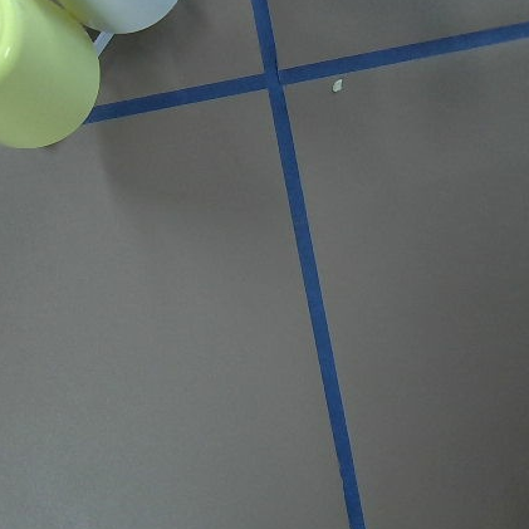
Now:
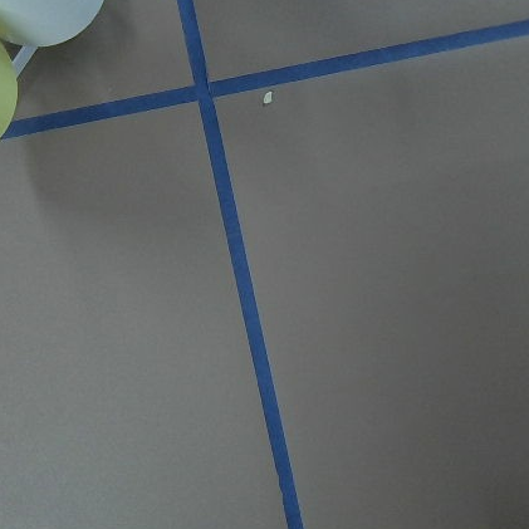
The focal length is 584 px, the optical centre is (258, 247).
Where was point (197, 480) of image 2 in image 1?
[259, 465]
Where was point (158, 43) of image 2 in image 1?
[230, 31]
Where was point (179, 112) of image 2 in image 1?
[248, 100]
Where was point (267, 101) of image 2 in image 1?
[336, 89]
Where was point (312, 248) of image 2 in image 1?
[378, 237]
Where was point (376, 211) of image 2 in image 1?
[445, 202]
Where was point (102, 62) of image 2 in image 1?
[174, 50]
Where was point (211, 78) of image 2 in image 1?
[281, 66]
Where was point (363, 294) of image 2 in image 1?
[430, 285]
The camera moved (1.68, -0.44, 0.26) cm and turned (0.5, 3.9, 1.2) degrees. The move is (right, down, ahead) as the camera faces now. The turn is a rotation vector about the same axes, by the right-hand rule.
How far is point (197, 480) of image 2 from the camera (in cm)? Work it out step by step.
Same point in image 1: (259, 465)
Lens distortion: small
With the camera's turn undone = (259, 465) rotated by (-0.5, -3.9, -1.2) degrees = (224, 472)
Disparity in x = 224 − 197 = 27 px
Pixels from centre = 224 − 258 = -34 px
Depth = (focal length × move right − pixels from centre × move ahead) ÷ disparity = (584 × 1.68 − (-34) × 0.26) ÷ 27 = (981.12 − (-8.84)) ÷ 27 = 989.96 ÷ 27 = 36.7 cm
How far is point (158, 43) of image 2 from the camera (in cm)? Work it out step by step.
Same point in image 1: (230, 31)
Lens distortion: small
With the camera's turn undone = (230, 31) rotated by (-0.5, -3.9, -1.2) degrees = (186, 37)
Disparity in x = 186 − 158 = 28 px
Pixels from centre = 186 − 258 = -72 px
Depth = (focal length × move right − pixels from centre × move ahead) ÷ disparity = (584 × 1.68 − (-72) × 0.26) ÷ 28 = (981.12 − (-18.72)) ÷ 28 = 999.84 ÷ 28 = 35.7 cm
